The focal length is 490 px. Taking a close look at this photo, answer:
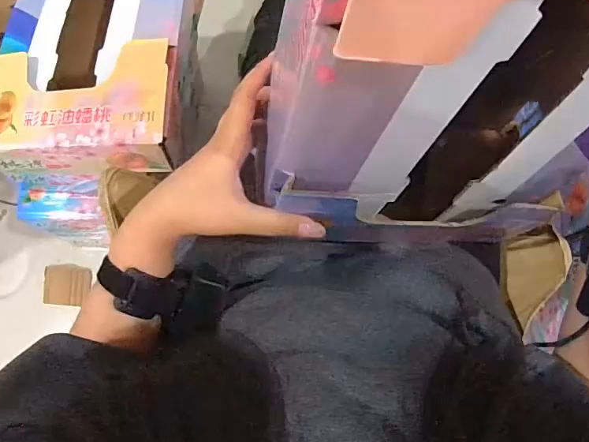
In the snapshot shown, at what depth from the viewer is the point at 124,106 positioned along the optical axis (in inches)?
19.71

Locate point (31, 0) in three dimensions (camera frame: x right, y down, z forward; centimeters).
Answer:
(-36.1, -31.1, 54.9)

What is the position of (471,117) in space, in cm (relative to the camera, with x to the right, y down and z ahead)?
(16.6, -9.9, 42.6)

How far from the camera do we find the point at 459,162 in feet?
1.49

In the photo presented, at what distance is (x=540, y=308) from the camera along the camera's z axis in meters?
0.48

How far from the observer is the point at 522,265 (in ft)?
1.70

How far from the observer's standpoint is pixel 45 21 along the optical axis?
1.766 ft

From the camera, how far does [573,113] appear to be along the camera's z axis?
0.858 feet

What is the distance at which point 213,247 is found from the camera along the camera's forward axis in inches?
16.87

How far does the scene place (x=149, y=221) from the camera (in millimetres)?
346

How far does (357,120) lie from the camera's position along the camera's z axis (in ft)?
0.86
